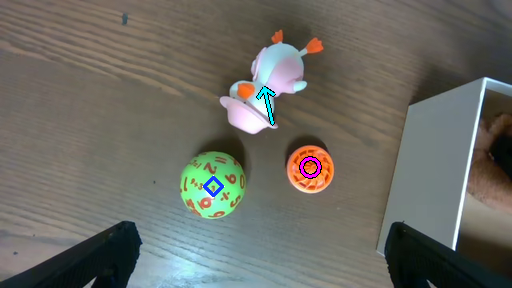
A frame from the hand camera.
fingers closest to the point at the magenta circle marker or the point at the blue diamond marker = point at the blue diamond marker
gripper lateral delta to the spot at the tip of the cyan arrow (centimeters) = 0.7 right
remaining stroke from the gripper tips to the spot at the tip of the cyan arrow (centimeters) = 19.4
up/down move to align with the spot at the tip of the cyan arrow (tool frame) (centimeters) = 0.6 up
